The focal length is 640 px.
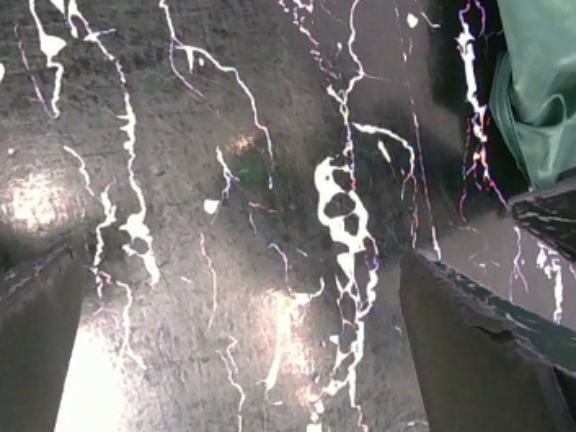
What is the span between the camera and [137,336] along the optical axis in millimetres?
231

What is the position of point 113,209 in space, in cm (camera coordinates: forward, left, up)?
(22.5, 6.3, 0.2)

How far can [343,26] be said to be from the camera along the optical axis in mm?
278

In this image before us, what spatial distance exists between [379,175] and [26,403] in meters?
0.208

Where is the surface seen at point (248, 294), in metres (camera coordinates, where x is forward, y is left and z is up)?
(0.256, 0.016, -0.031)

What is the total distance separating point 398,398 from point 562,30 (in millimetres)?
195

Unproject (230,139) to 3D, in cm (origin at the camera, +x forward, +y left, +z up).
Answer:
(25.0, 2.3, 3.0)

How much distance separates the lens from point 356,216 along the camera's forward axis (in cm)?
28.5

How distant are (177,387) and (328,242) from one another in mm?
87

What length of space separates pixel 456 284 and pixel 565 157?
26.3 centimetres

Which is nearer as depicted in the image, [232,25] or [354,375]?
[232,25]

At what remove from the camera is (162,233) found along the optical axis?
235 millimetres

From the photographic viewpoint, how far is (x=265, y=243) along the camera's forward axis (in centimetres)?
26.0

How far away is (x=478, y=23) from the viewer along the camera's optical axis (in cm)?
32.5

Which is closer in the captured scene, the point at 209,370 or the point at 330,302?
the point at 209,370

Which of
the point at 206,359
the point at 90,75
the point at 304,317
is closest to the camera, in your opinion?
the point at 90,75

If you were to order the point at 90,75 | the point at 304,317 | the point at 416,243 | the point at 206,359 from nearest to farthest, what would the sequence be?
the point at 90,75, the point at 206,359, the point at 304,317, the point at 416,243

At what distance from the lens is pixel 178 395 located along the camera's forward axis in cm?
24.1

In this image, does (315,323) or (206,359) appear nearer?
(206,359)

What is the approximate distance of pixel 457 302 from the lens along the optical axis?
0.379ft

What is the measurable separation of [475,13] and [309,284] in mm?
166

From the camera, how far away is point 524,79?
0.315m

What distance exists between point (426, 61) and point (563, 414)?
24.9 cm
